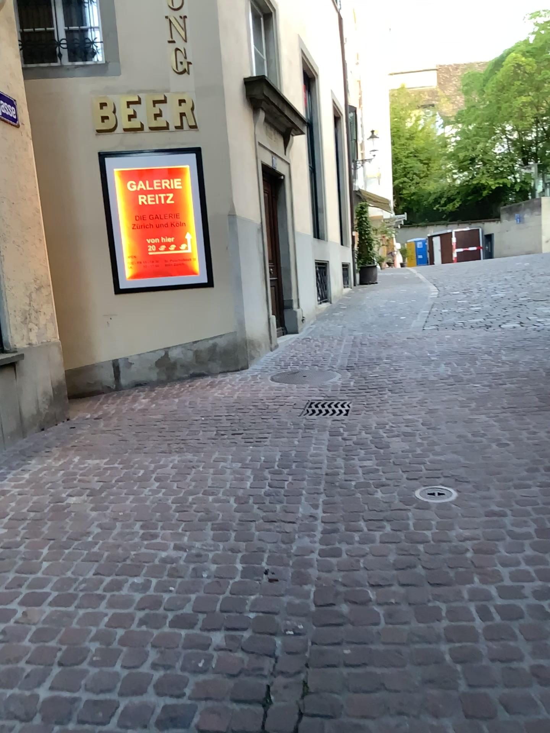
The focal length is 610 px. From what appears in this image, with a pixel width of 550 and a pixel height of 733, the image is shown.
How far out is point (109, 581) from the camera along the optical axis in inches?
93.4

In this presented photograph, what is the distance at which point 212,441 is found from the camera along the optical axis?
167 inches

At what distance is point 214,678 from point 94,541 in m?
1.08

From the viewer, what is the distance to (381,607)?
2.14 meters

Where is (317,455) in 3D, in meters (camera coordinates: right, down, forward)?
(0.28, 0.61, 3.83)

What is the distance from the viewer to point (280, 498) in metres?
3.17

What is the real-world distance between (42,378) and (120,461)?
1384mm

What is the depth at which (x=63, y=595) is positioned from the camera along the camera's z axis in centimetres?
228

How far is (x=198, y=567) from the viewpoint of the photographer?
2.47 meters

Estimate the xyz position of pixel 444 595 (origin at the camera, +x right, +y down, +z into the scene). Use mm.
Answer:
(606, 844, 2168)

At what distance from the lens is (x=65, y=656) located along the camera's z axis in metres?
1.95

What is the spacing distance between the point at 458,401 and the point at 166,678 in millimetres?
3302

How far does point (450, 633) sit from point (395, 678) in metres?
0.28

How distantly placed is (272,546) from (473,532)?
0.86m

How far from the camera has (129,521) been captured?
2.91 meters

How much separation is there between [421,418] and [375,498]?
1390 mm

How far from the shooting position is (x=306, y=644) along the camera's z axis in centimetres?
199

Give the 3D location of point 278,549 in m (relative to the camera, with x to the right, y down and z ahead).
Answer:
(0.02, 0.82, 2.61)
